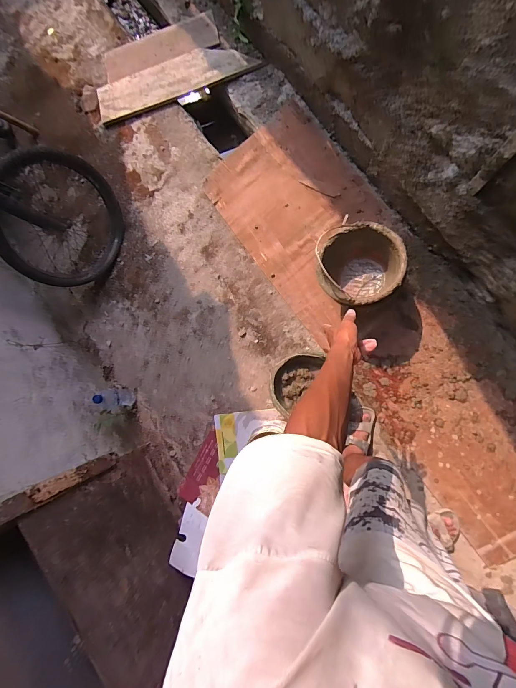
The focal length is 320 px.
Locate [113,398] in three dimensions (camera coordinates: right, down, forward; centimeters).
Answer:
(-57.8, 21.6, 128.7)

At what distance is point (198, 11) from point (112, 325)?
1.294 metres

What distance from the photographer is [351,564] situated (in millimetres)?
495

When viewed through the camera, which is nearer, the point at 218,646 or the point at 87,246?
the point at 218,646

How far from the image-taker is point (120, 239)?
1306 millimetres

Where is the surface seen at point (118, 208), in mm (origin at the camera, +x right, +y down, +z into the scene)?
(-559, -542, 1288)

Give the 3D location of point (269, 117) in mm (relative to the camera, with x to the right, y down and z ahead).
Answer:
(42, -858, 1217)

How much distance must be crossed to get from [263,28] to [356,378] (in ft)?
4.177

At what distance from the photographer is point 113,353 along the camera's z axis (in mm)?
1367

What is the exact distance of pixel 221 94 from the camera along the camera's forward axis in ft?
4.718

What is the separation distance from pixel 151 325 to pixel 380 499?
3.455 ft

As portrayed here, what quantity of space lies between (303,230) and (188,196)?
495 millimetres

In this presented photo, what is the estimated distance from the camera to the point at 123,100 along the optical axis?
1.316m

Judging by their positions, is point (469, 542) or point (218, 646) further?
point (469, 542)

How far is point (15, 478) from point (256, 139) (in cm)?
133.7

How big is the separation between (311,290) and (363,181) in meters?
0.420

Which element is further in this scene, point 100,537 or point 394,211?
point 394,211

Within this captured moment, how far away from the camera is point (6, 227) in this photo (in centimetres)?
105.6

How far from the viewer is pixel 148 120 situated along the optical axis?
1321 millimetres

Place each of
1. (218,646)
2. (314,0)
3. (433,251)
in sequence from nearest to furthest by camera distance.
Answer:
(218,646) → (314,0) → (433,251)

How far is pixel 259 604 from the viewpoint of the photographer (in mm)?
187

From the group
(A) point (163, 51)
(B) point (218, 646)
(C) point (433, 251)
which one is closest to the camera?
(B) point (218, 646)

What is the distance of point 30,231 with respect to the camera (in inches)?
45.10
